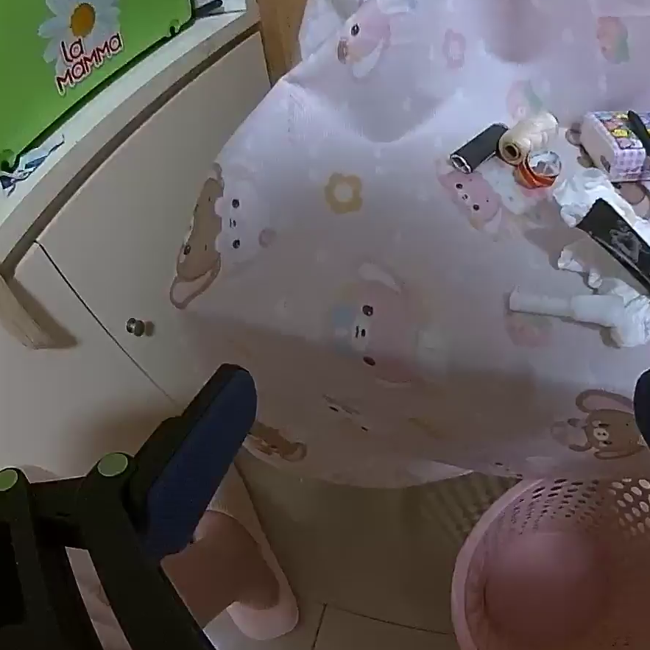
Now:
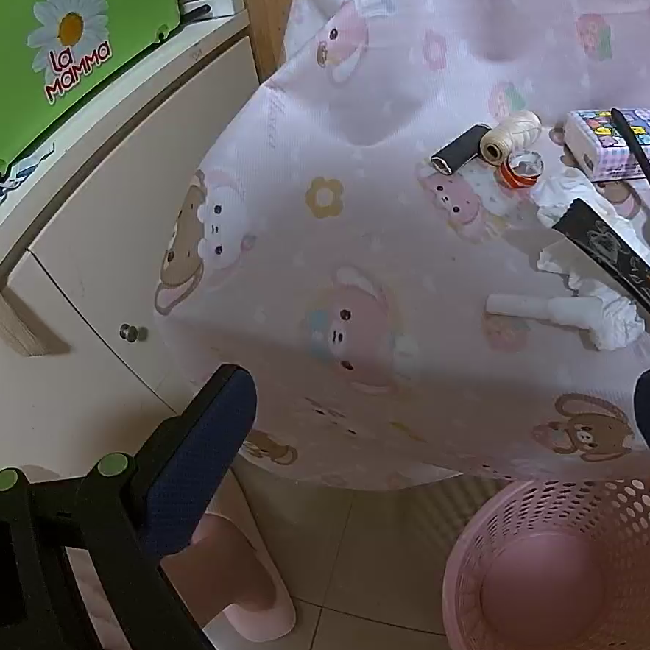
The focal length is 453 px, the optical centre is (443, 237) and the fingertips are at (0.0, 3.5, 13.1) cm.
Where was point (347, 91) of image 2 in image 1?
[367, 88]
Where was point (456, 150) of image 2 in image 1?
[474, 149]
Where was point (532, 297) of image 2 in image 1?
[554, 294]
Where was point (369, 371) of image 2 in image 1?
[391, 366]
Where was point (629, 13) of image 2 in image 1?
[646, 17]
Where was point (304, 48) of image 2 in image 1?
[323, 43]
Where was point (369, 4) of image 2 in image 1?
[391, 1]
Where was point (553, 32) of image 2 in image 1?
[572, 33]
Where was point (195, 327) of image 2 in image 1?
[214, 321]
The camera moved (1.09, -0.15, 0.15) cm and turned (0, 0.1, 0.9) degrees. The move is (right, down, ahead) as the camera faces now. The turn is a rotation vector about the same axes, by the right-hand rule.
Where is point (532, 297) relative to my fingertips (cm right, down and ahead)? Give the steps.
Match in image 1: (554, 294)
Lens distortion: small
Corrected for the turn = (554, 294) rotated by (0, -0.1, -0.9) degrees = (554, 292)
Shift in x = 554 − 532 = 22 px
Pixels from centre = 554 − 443 = 111 px
Depth = (focal length × move right − pixels from centre × move ahead) / shift = (453 × 1.09 − 111 × 0.15) / 22 = (493.77 − 16.65) / 22 = 477.12 / 22 = 21.7 cm
Right of the camera = (x − centre x) × depth / focal length = (532 − 443) × 21.7 / 453 = 4.3 cm
Down from the camera = (y − centre y) × depth / focal length = (297 − 237) × 21.7 / 453 = 2.9 cm
From the fingertips = (right, down, depth) − fingertips = (4.3, 2.9, 21.7) − (0.0, 3.5, 13.1) = (4.3, -0.6, 8.6) cm
If I closed now, would that point be between the fingertips? no
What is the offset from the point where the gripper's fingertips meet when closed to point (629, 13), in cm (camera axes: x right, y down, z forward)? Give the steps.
Match in image 1: (646, 17)
Lens distortion: too large to triangulate
Depth ≈ 25.9 cm
Right of the camera ≈ 12.4 cm
Down from the camera ≈ -15.0 cm
From the fingertips = (right, down, depth) − fingertips = (12.4, -15.0, 25.9) − (0.0, 3.5, 13.1) = (12.4, -18.5, 12.8) cm
If I closed now, would that point be between the fingertips? no
